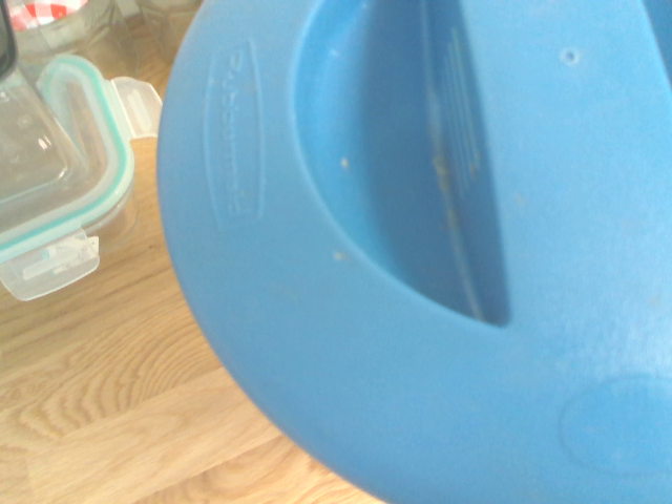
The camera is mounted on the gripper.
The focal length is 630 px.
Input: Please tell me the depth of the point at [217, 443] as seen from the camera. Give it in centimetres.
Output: 35.3 centimetres
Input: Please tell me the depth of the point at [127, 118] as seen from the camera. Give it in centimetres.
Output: 38.6 centimetres
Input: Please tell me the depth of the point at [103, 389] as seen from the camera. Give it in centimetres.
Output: 36.8 centimetres
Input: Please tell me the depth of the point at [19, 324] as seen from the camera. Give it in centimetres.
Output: 38.7 centimetres
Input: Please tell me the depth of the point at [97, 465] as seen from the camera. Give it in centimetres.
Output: 35.1 centimetres
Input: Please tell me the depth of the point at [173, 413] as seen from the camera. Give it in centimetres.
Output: 36.1 centimetres
